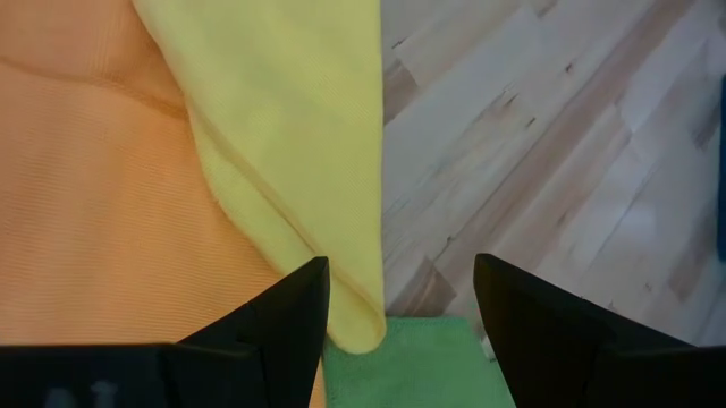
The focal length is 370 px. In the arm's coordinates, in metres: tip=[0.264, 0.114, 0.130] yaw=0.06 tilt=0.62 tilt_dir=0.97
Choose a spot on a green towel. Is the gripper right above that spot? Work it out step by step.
Green towel: pixel (427, 370)
Spot straight below the gripper: (299, 263)
Gap right in the picture ≈ 0.092 m
Gap up in the picture ≈ -0.075 m
Picture right, in the arm's axes = (cos(yaw), sin(yaw)) = (cos(0.06), sin(0.06)) = (0.998, 0.060)
Picture up, in the arm's axes = (-sin(yaw), cos(yaw)) = (-0.060, 0.998)
Move = gap right * picture right + gap up * picture up = 0.092 * (0.998, 0.060) + (-0.075) * (-0.060, 0.998) = (0.096, -0.069) m
Goal = tip + move = (0.264, 0.114) + (0.096, -0.069) = (0.360, 0.045) m
Length of the move = sqrt(0.096^2 + (-0.069)^2) = 0.118 m
Lined up (within 0.02 m)? 0.118 >= 0.02, so no
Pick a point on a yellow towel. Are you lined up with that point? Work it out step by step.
Yellow towel: pixel (273, 60)
Spot straight below the gripper: (299, 263)
Gap right in the picture ≈ -0.022 m
Gap up in the picture ≈ 0.125 m
Picture right, in the arm's axes = (cos(yaw), sin(yaw)) = (cos(0.06), sin(0.06)) = (0.998, 0.060)
Picture up, in the arm's axes = (-sin(yaw), cos(yaw)) = (-0.060, 0.998)
Move = gap right * picture right + gap up * picture up = -0.022 * (0.998, 0.060) + 0.125 * (-0.060, 0.998) = (-0.029, 0.123) m
Goal = tip + move = (0.264, 0.114) + (-0.029, 0.123) = (0.235, 0.237) m
Length of the move = sqrt((-0.029)^2 + 0.123^2) = 0.126 m
Lined up (within 0.02 m)? 0.126 >= 0.02, so no
